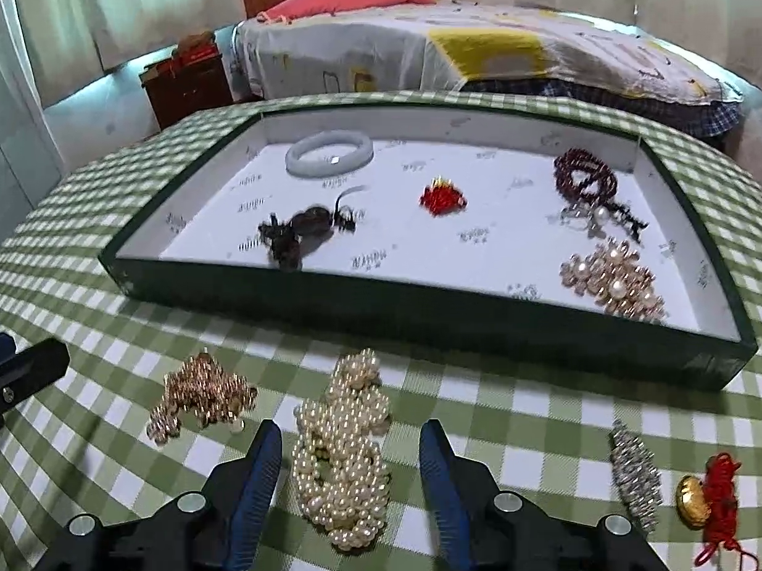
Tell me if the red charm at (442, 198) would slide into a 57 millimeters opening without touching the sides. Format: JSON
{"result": true}
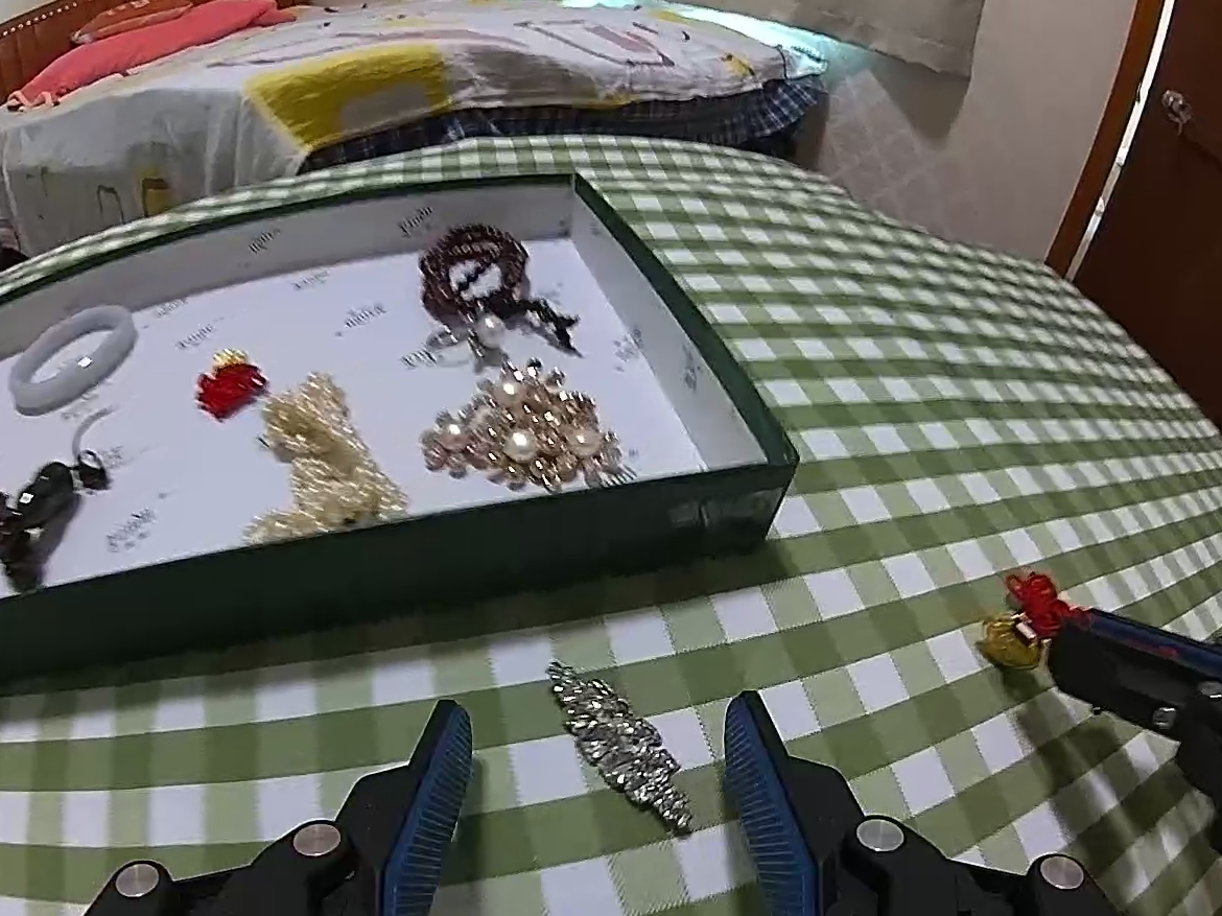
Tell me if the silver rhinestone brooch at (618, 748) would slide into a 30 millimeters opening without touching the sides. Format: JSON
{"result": true}
